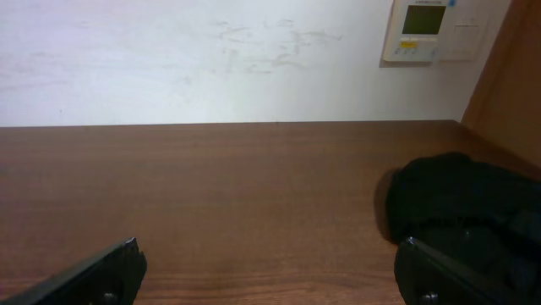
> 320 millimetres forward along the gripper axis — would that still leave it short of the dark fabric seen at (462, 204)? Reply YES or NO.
NO
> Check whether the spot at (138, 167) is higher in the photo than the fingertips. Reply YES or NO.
YES.
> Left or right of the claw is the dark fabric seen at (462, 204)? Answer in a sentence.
From the hand's current position, the dark fabric seen at (462, 204) is to the right.
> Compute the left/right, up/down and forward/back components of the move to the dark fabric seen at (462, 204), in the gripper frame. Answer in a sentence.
In the end effector's own frame, reaching the dark fabric seen at (462, 204) takes a move of 227 millimetres right, 117 millimetres down and 193 millimetres forward.
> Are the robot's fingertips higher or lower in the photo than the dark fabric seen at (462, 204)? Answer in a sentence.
The robot's fingertips are lower in the photo.
